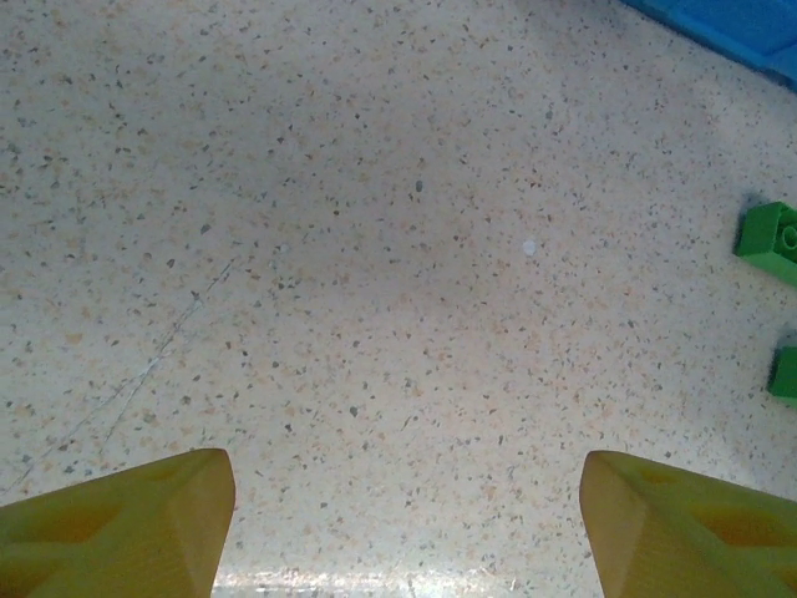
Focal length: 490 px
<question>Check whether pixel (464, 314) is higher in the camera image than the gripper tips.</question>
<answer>yes</answer>
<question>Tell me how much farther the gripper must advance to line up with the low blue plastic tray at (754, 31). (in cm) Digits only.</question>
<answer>22.1</answer>
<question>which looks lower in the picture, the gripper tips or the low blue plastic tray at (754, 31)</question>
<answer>the gripper tips</answer>
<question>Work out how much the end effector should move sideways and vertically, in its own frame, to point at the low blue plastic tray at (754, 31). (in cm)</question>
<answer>right by 17.9, then up by 8.3</answer>
